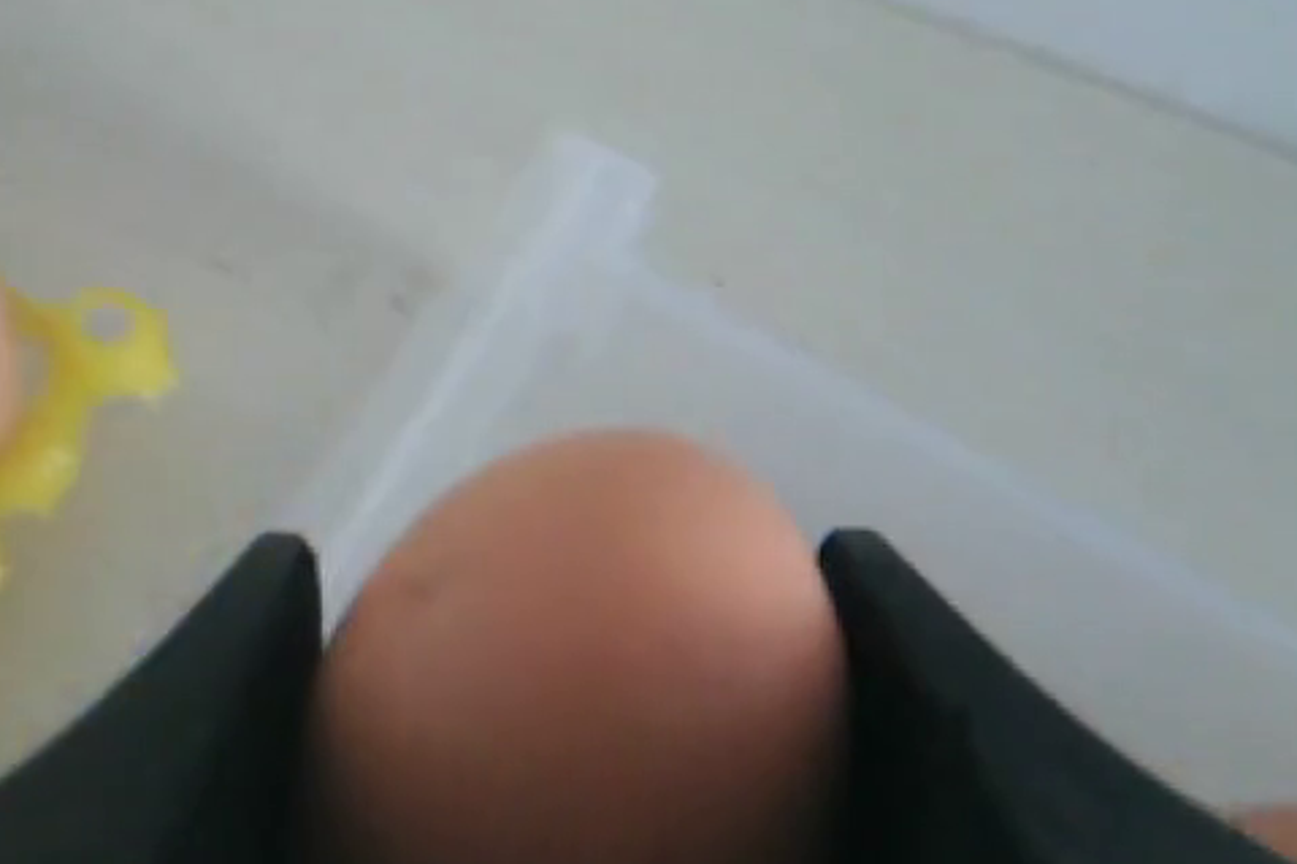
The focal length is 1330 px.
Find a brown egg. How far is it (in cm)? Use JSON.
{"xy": [575, 757], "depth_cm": 8.8}
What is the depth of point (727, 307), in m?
0.309
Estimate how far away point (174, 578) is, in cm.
26.1
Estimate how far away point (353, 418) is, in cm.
28.2
